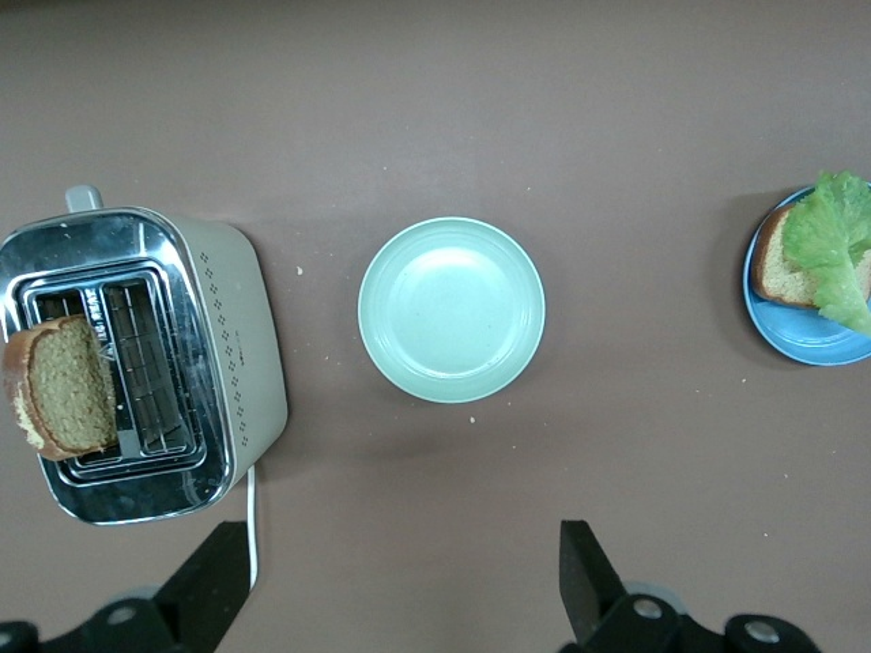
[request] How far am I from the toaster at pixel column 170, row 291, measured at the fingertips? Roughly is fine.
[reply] ~32 cm
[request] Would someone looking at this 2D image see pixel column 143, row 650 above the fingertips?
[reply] no
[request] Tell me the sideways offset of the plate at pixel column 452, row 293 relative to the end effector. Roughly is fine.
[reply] right by 2 cm
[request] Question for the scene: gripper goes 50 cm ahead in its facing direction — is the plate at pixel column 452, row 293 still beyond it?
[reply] no
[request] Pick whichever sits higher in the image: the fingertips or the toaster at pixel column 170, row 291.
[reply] the toaster at pixel column 170, row 291
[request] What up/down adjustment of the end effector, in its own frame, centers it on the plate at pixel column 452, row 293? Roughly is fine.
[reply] up by 7 cm
